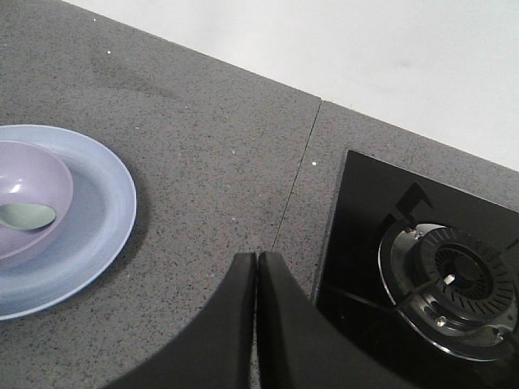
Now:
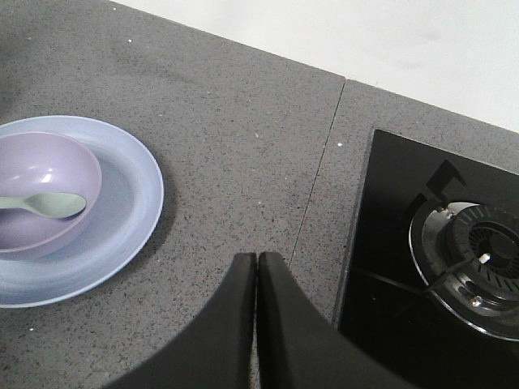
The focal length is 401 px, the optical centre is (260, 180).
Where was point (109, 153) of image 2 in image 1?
[82, 164]
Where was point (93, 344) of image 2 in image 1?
[56, 360]
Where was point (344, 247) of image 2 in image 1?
[315, 265]
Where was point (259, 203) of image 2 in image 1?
[233, 219]
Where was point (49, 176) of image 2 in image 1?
[19, 186]
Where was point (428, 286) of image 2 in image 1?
[395, 305]
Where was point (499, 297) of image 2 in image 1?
[462, 317]
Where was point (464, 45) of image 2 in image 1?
[434, 74]
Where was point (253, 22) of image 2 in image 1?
[233, 40]
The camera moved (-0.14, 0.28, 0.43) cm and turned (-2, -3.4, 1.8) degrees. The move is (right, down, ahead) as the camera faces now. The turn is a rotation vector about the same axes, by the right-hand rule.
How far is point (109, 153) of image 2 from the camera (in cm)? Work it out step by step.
In image 1: (82, 164)
Lens distortion: small
With the camera's turn undone = (82, 164) rotated by (2, 3.4, -1.8) degrees = (109, 156)
Parallax in y = 156 - 153 = 3 px, too small to triangulate
Depth by eye ≈ 44.5 cm
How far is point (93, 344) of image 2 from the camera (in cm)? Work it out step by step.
In image 1: (56, 360)
Lens distortion: small
With the camera's turn undone = (56, 360) rotated by (2, 3.4, -1.8) degrees = (93, 345)
Parallax in y = 345 - 344 = 1 px, too small to triangulate
Depth by eye ≈ 33.3 cm
